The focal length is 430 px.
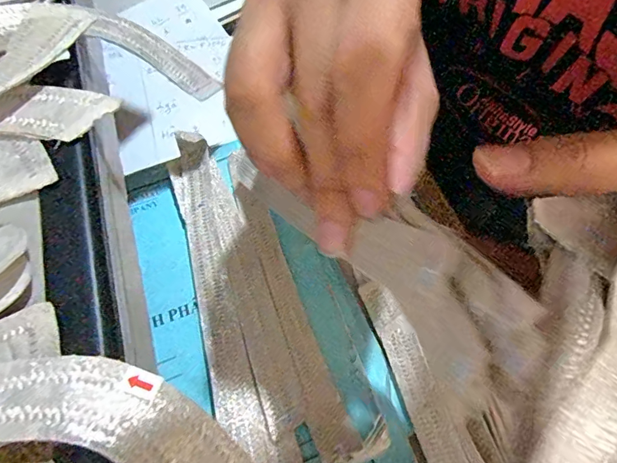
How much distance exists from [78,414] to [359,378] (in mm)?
137

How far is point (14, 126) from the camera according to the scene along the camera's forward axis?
0.178 meters

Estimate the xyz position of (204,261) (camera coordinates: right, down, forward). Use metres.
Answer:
(-0.061, 0.017, 0.262)

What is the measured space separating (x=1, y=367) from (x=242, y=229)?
0.483ft

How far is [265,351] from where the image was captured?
0.778 feet

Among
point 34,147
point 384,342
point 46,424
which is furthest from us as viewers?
point 384,342

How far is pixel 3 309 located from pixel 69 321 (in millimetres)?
21

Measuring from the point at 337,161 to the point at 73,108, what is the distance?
0.121m

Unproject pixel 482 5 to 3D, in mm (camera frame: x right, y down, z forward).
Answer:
(101, -131, 234)

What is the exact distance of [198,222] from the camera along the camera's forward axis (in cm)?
27.2

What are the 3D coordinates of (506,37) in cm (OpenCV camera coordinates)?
(11.5, -11.2, 23.4)

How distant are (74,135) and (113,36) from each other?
81mm

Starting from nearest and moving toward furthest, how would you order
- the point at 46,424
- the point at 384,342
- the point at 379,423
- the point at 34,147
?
the point at 46,424
the point at 34,147
the point at 379,423
the point at 384,342

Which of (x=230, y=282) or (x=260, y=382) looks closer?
(x=260, y=382)

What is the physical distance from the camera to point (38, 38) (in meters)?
0.192

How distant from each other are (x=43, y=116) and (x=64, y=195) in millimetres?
38

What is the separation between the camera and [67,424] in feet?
0.430

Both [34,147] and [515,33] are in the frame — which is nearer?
[34,147]

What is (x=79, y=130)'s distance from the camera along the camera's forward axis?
0.180m

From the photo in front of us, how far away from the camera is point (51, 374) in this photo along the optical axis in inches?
5.39

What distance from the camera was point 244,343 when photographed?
9.43 inches

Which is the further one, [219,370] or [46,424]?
[219,370]

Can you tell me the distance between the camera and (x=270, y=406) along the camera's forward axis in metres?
0.225
